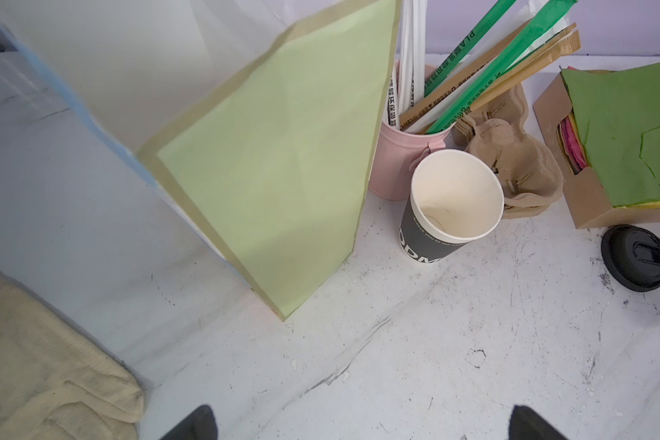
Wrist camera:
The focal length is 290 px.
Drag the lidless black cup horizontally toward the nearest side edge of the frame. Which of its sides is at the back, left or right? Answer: left
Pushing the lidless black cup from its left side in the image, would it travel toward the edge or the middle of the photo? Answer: the edge
